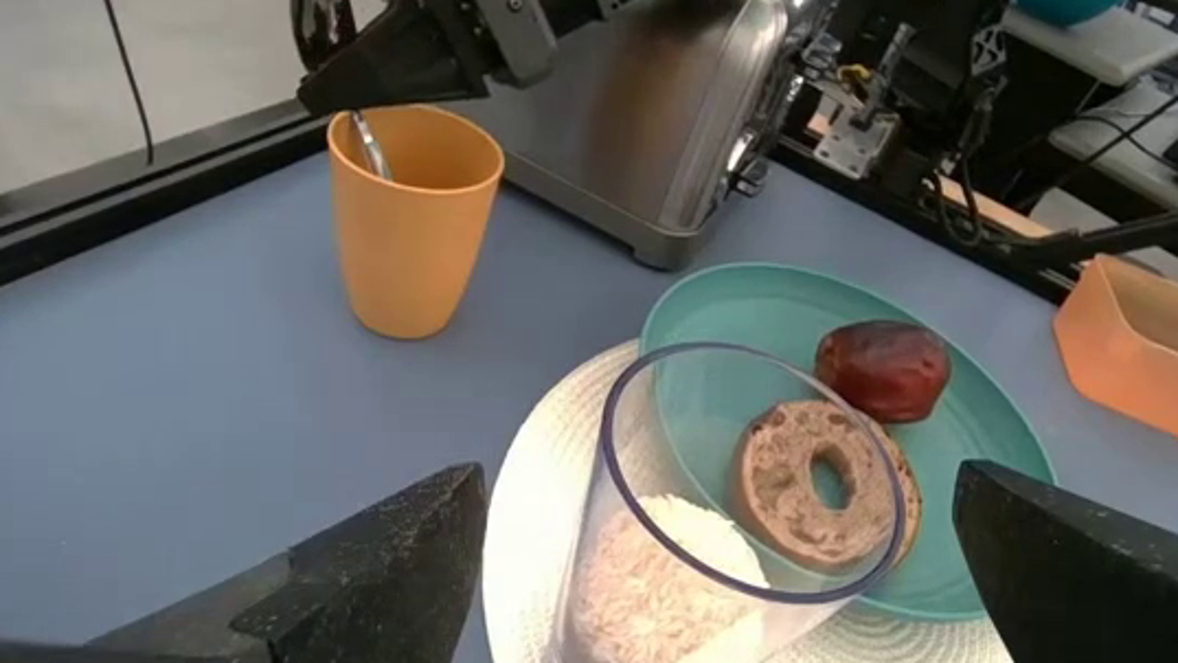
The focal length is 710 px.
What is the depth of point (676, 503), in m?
0.248
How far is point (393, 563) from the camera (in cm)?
7.8
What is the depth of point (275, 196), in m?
0.436
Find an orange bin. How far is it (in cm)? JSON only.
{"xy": [1174, 358], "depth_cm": 52.1}
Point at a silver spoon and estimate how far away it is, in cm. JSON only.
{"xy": [374, 154], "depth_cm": 34.5}
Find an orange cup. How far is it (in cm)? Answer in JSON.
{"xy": [413, 218], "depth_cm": 32.7}
